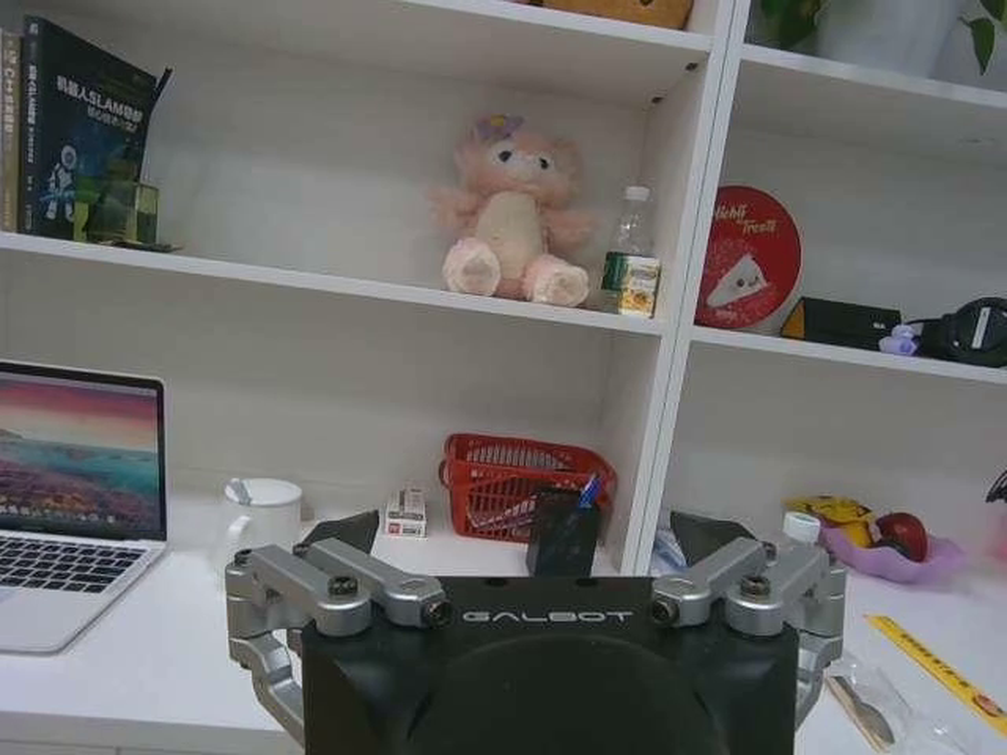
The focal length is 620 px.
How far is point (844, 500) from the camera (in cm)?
101.8
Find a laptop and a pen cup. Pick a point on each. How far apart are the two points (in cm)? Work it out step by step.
Laptop: pixel (71, 504), depth ≈ 69.6 cm
Pen cup: pixel (562, 534), depth ≈ 75.8 cm
Difference in the image plane ≈ 56.8 cm
Depth difference = 75.8 − 69.6 = 6.2 cm
Distance = √(difference in the image plane² + depth difference²) = √(56.8² + 6.2²) = 57.1 cm
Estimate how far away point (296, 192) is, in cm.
95.8
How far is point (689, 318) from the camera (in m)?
0.79
